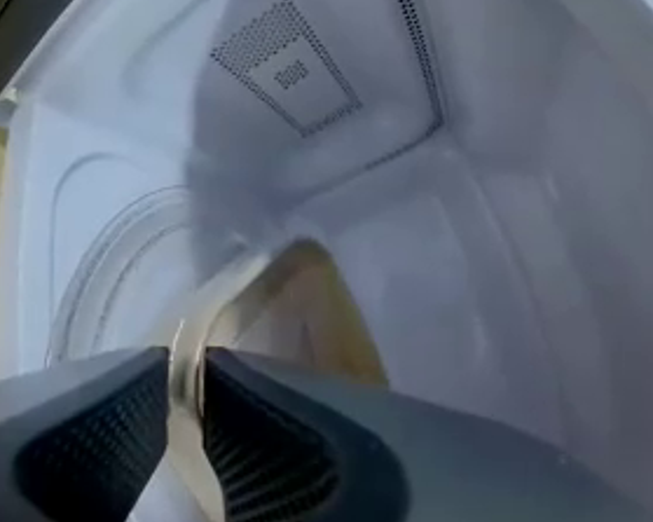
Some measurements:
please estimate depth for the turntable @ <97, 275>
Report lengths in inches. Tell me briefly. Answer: From the lens, the turntable @ <97, 275> is about 5.4 inches away.
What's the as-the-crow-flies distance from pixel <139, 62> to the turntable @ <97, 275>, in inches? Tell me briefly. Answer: The estimated distance from the turntable @ <97, 275> to pixel <139, 62> is 4.1 inches.
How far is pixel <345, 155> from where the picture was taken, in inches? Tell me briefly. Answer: From the lens, pixel <345, 155> is about 12.4 inches away.
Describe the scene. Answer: A gripper with dark, ridged finger pads holds a curved cream and tan object by its edge. It is inside a pale, smooth-walled cavity that looks like a microwave, with a round plate on the left and patterns of small holes in the wall.
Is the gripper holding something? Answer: Yes, its fingers are pinching the edge of a cream and tan object.
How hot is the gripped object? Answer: Can't tell from the photo.
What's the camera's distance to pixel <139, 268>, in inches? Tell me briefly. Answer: The z-distance from the camera to pixel <139, 268> is 6.1 inches.
